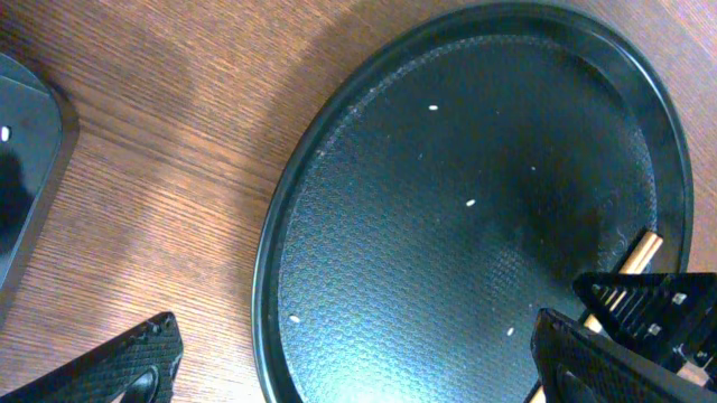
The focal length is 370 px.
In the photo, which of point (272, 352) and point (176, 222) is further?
point (272, 352)

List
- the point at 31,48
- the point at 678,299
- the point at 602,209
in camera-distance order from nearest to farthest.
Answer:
the point at 31,48 < the point at 678,299 < the point at 602,209

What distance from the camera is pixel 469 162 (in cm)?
24.6

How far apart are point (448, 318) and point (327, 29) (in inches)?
8.09

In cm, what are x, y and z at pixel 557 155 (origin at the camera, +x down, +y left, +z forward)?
(-3.6, -14.8, 27.1)

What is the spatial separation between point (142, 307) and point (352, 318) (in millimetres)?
120

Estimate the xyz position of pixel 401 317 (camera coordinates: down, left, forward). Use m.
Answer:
(0.078, -0.028, 0.246)

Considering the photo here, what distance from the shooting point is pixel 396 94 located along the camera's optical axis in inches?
8.67

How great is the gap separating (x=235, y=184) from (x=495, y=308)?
0.677 ft

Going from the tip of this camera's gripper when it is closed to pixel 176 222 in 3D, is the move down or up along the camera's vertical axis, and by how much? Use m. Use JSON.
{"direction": "up", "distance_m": 0.023}

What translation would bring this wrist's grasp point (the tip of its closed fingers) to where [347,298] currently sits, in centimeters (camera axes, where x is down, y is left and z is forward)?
(2.7, 0.7, 13.5)

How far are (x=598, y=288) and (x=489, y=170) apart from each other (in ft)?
0.355

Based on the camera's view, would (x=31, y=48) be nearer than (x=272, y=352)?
Yes

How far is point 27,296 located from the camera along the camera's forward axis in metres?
0.174

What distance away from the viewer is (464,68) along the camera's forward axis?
0.233 meters

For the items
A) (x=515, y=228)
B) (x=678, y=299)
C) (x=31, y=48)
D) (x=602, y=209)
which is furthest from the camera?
(x=602, y=209)

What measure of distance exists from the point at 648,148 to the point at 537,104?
0.406 ft

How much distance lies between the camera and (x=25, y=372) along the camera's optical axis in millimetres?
178

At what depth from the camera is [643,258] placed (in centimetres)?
31.8

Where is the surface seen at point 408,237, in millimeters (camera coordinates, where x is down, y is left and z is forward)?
(23, -32, 239)

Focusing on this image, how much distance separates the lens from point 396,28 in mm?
216

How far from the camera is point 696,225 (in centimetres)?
34.5

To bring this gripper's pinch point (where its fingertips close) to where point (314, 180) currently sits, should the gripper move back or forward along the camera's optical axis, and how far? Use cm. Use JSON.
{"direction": "forward", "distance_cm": 11.6}

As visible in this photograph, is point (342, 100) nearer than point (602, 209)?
Yes

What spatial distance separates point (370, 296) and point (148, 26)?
0.631ft

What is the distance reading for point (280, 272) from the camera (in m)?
0.213

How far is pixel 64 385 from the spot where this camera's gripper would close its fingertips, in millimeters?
60
